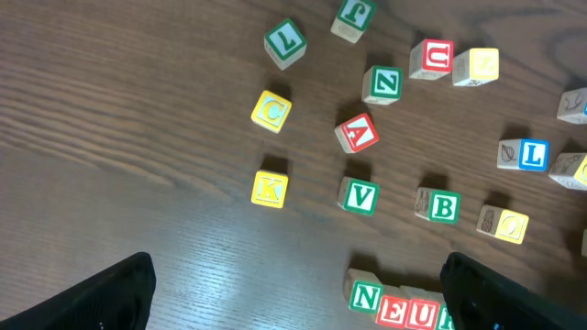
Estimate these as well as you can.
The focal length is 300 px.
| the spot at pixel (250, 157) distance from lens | 30.5 centimetres. |
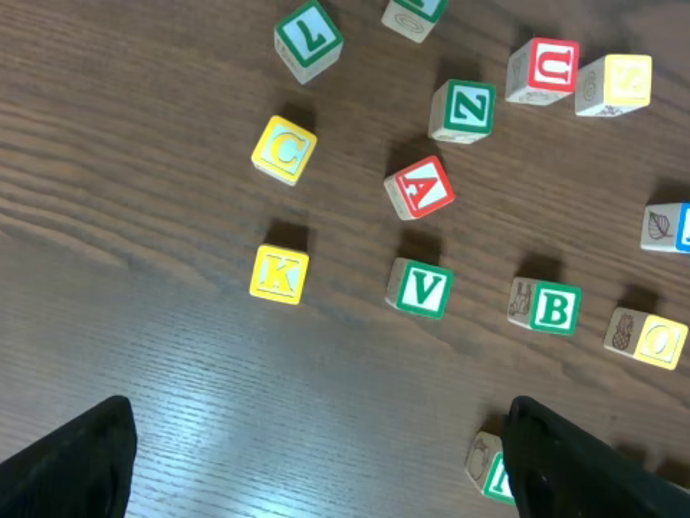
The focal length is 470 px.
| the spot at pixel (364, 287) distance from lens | 30.9 centimetres. |
